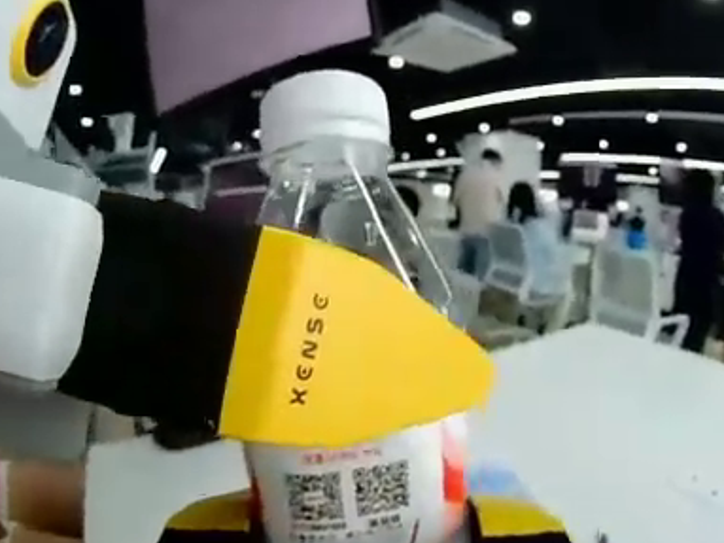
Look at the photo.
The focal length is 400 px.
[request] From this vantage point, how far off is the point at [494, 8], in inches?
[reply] roughly 105.5 inches
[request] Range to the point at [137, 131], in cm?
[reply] roughly 367.2 centimeters
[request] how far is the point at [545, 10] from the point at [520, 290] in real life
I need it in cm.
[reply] roughly 236.8 centimeters
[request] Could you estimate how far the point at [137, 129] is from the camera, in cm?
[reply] roughly 366.6 centimeters
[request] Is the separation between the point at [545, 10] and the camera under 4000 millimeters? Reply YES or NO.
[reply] YES
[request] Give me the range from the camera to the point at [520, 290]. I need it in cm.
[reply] roughly 262.8 centimeters
